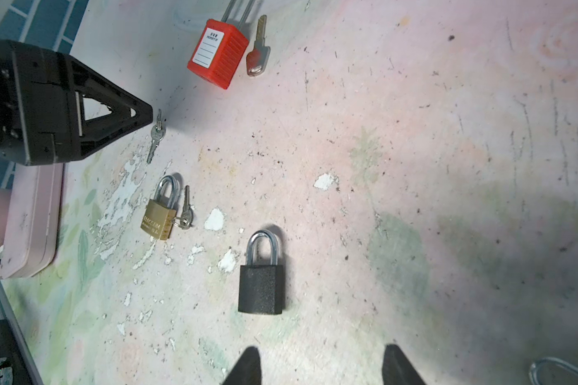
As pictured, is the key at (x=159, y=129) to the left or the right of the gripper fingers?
left
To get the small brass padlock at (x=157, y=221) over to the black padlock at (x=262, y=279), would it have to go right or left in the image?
right
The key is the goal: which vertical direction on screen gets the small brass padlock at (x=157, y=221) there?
up
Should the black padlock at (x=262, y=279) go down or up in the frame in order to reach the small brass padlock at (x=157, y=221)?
up
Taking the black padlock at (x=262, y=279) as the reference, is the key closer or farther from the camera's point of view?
farther
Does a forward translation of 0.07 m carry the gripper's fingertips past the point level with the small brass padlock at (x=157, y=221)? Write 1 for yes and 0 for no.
0
